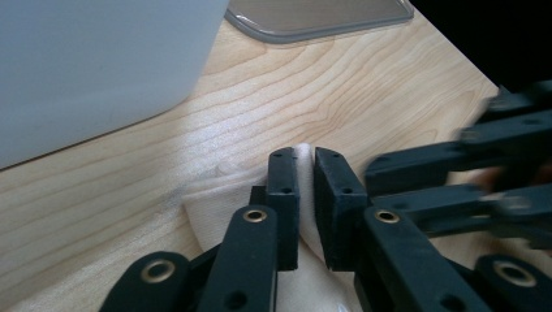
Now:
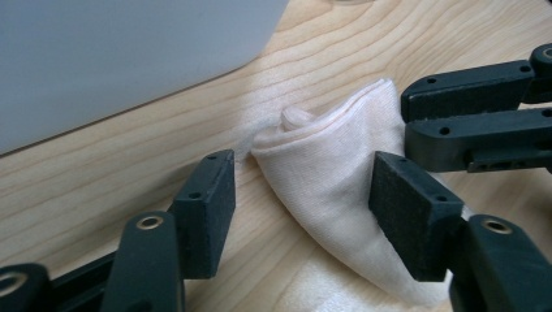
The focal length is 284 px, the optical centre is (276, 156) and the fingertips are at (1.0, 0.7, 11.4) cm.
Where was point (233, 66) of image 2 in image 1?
[157, 111]
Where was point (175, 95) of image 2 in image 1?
[88, 142]
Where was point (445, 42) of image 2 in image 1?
[373, 83]
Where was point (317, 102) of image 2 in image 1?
[246, 144]
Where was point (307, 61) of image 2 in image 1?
[239, 103]
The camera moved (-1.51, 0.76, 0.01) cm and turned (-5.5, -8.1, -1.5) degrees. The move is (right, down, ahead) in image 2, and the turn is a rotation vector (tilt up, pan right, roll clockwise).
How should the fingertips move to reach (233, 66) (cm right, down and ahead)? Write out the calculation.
Match in image 1: (157, 111)
Lens distortion: small
Corrected for the turn = (157, 111) rotated by (5.5, 8.1, 1.5) degrees = (202, 83)
Parallax in x = 202 − 233 = -31 px
Pixels from centre = 202 − 276 = -74 px
Depth = (focal length × move right − pixels from centre × move ahead) / parallax = (284 × (-1.51) − (-74) × 0.01) / (-31) = (-428.84 − (-0.74)) / (-31) = -428.1 / (-31) = 13.8 cm
Right of the camera = (x − centre x) × depth / focal length = (233 − 276) × 13.8 / 284 = -2.1 cm
Down from the camera = (y − centre y) × depth / focal length = (66 − 156) × 13.8 / 284 = -4.4 cm
Offset = (right, down, depth) − fingertips = (-2.1, -4.4, 13.8) − (1.0, 0.7, 11.4) = (-3.1, -5.1, 2.4) cm
Would closing now pinch that exact spot? no
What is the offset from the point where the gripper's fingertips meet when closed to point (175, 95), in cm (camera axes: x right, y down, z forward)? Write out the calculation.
Match in image 1: (88, 142)
Lens distortion: small
Corrected for the turn = (88, 142) rotated by (5.5, 8.1, 1.5) degrees = (140, 112)
Parallax in x = 140 − 175 = -35 px
Pixels from centre = 140 − 276 = -136 px
Depth = (focal length × move right − pixels from centre × move ahead) / parallax = (284 × (-1.51) − (-136) × 0.01) / (-35) = (-428.84 − (-1.36)) / (-35) = -427.48 / (-35) = 12.2 cm
Right of the camera = (x − centre x) × depth / focal length = (175 − 276) × 12.2 / 284 = -4.3 cm
Down from the camera = (y − centre y) × depth / focal length = (95 − 156) × 12.2 / 284 = -2.6 cm
Offset = (right, down, depth) − fingertips = (-4.3, -2.6, 12.2) − (1.0, 0.7, 11.4) = (-5.3, -3.3, 0.8) cm
Would closing now pinch that exact spot? no
